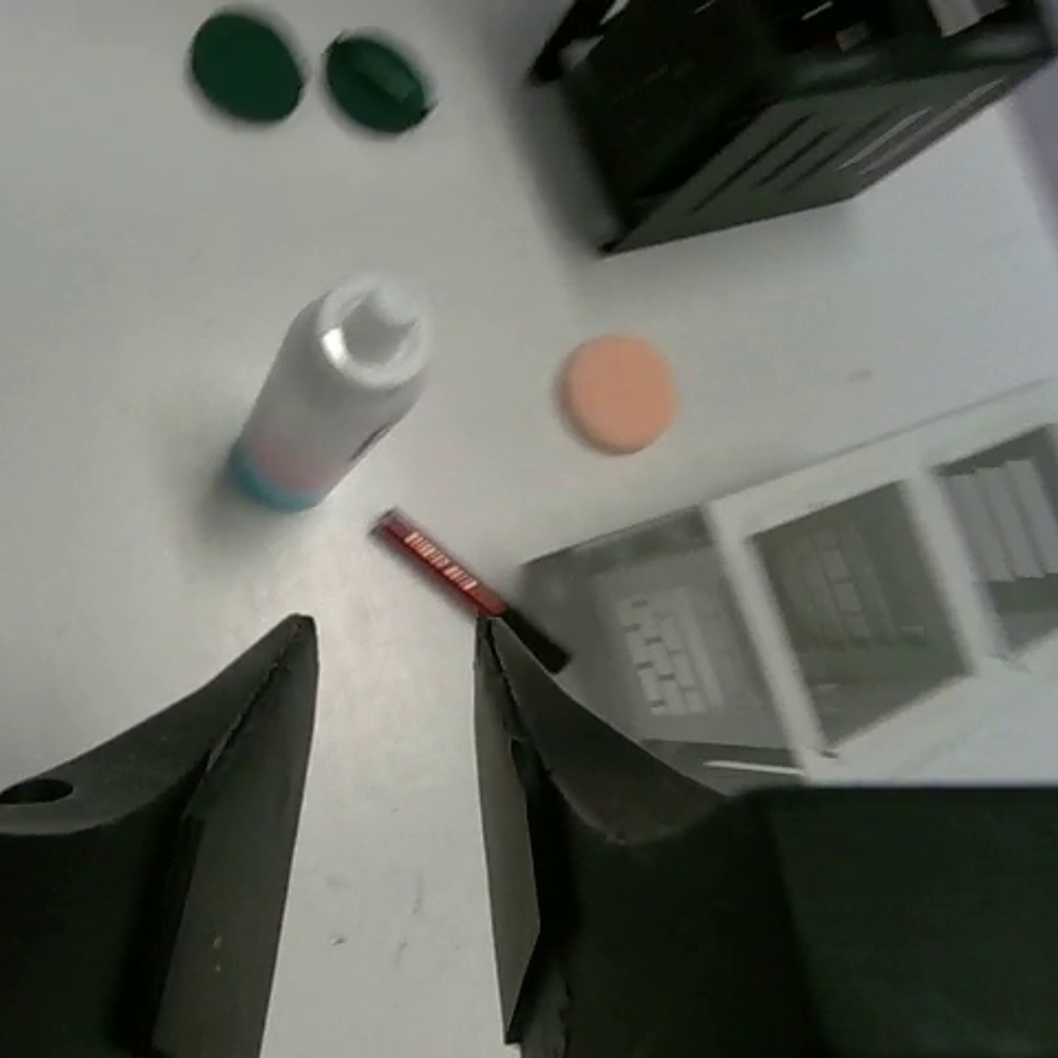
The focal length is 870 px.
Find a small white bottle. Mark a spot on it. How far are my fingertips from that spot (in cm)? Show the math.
Where the fingertips would meet: pixel (393, 638), depth ≈ 14.9 cm
Small white bottle: pixel (344, 380), depth ≈ 23.8 cm
Forward = object depth - fingertip depth = 23.8 - 14.9 = 8.9 cm
Right of the fingertips ≈ -1.7 cm
Down from the fingertips ≈ -6.1 cm
Straight-line distance = √(forward² + right² + down²) = √(8.9² + (-1.7)² + (-6.1)²) = 10.9 cm
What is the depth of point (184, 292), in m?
0.366
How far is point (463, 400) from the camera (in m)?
0.402
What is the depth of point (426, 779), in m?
0.363
